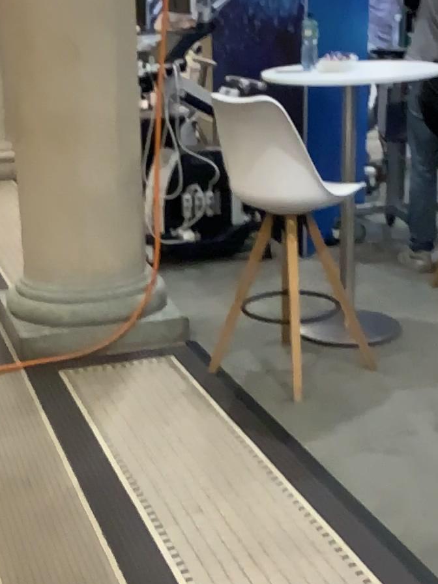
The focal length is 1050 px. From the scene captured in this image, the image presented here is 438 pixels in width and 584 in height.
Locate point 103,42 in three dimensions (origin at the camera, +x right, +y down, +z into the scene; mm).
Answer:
(-455, -981, 4118)

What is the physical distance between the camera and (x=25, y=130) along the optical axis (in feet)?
13.5

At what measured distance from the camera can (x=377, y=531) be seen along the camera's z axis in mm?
2892

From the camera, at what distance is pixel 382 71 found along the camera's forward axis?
13.2 feet

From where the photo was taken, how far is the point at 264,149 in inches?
143

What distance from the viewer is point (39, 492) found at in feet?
10.3

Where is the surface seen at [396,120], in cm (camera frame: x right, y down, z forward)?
(77, -75, 464)

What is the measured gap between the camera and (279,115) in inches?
143

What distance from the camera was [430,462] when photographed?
3.30 metres

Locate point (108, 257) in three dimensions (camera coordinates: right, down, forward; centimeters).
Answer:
(-46, -14, 432)

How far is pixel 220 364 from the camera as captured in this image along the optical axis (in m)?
4.16

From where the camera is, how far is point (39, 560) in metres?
2.77
